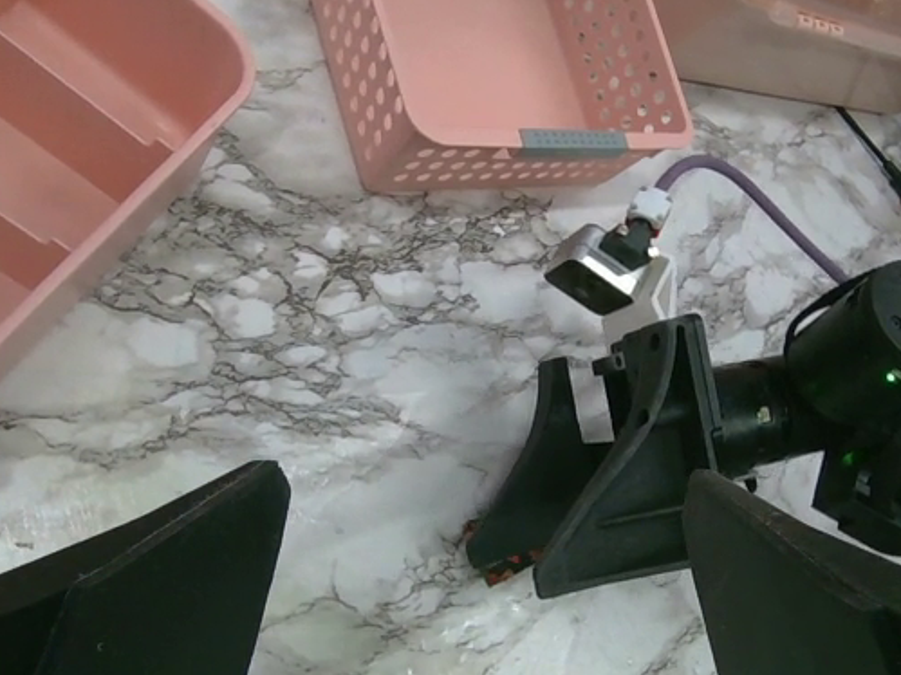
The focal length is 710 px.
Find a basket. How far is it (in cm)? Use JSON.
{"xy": [499, 73], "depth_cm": 48.7}
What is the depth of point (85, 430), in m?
0.314
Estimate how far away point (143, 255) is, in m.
0.344
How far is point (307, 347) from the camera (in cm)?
37.6
